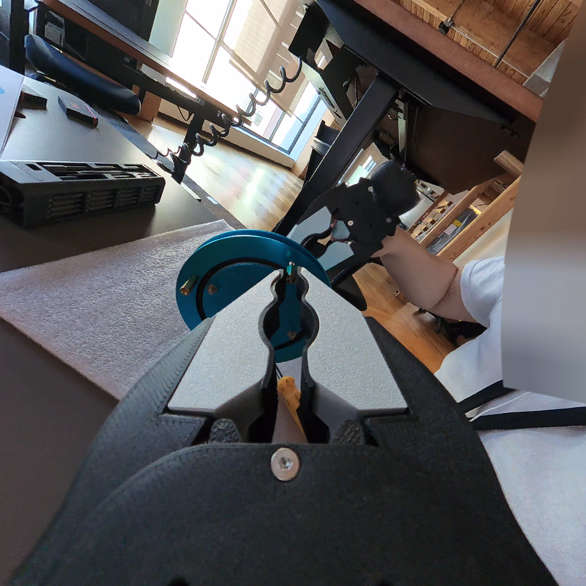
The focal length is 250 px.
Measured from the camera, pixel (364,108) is 24.4 inches away.
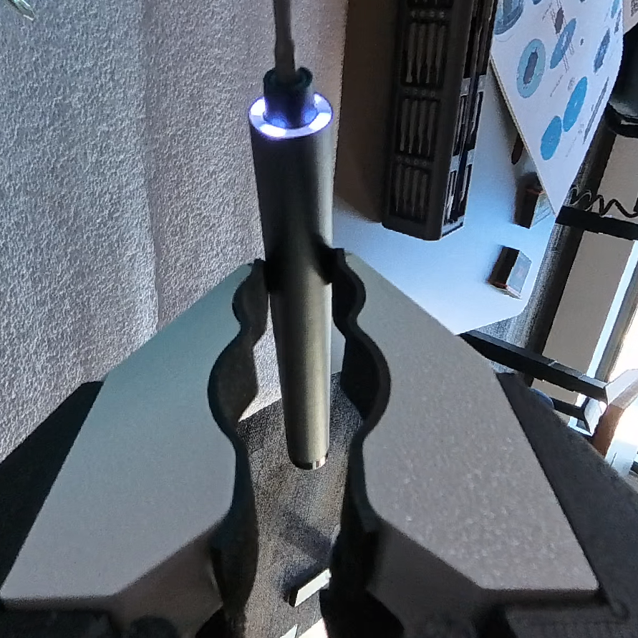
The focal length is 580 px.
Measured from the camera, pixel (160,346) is 4.0 inches away.
